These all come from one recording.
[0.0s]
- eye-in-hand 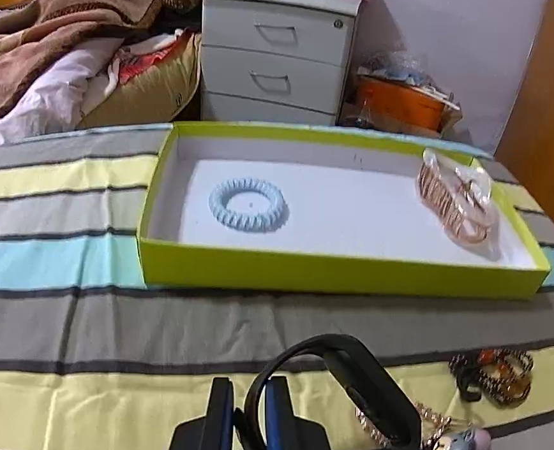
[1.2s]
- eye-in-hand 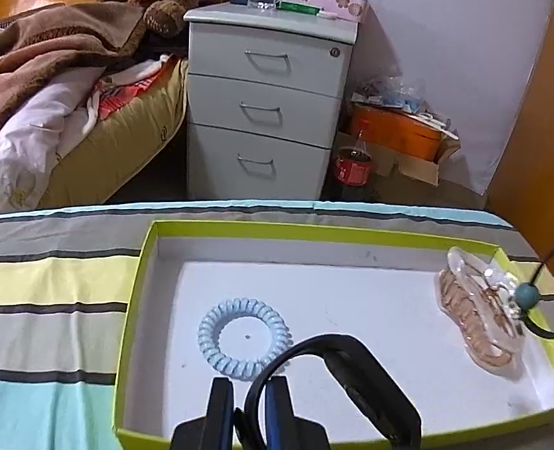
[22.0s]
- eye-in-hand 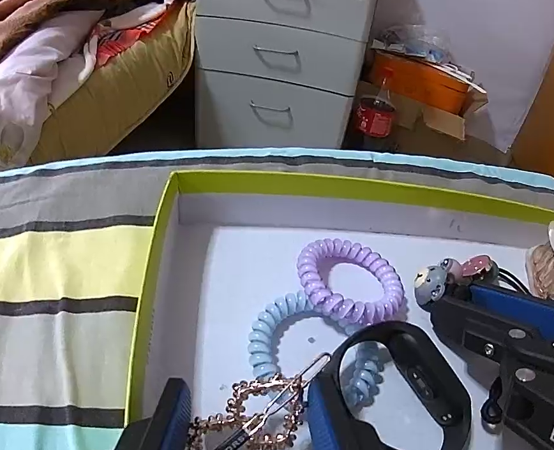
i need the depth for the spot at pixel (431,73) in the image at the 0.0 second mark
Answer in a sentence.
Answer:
The spot at pixel (431,73) in the image at the 0.0 second mark sits about 129.1cm away.
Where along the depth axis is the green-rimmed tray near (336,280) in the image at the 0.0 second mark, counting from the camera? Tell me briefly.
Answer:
Close to 22.3cm.
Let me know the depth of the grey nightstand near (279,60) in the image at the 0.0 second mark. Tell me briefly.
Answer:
96.4cm.
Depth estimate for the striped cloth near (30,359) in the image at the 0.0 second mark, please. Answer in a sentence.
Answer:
It's 16.7cm away.
